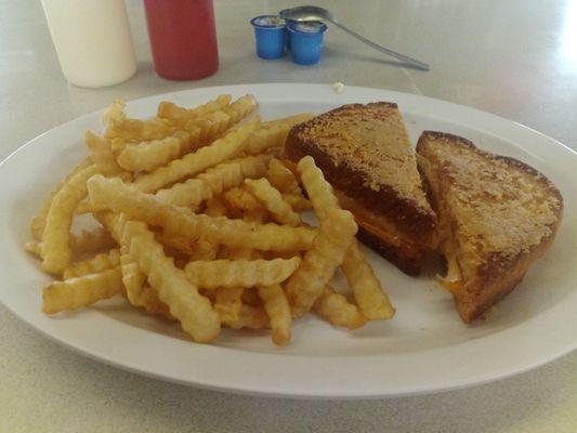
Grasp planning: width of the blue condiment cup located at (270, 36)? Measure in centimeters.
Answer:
3.5 centimetres
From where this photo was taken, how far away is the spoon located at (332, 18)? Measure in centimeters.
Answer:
63.8 centimetres
